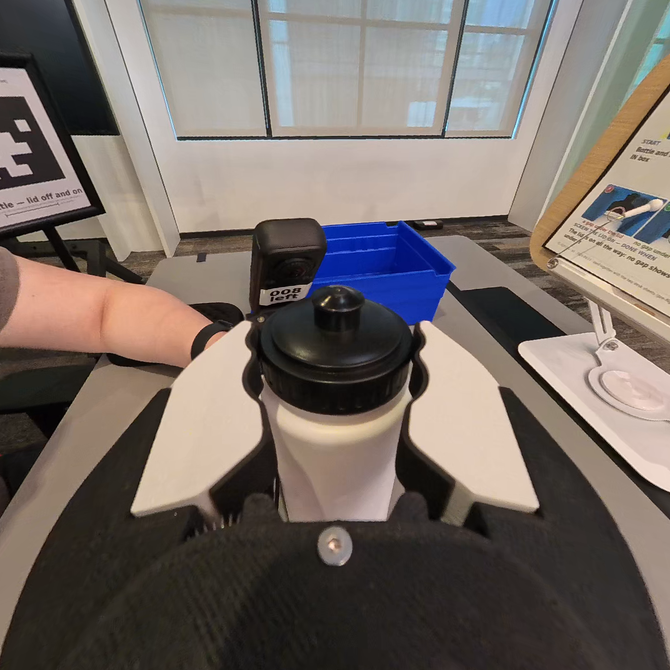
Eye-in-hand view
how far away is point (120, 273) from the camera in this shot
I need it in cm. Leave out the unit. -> 168.5
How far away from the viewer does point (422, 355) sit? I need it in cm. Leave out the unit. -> 10.4
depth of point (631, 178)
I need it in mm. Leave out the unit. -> 299
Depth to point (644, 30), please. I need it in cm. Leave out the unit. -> 218.6
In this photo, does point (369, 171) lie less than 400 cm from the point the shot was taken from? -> yes
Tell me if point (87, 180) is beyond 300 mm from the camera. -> yes
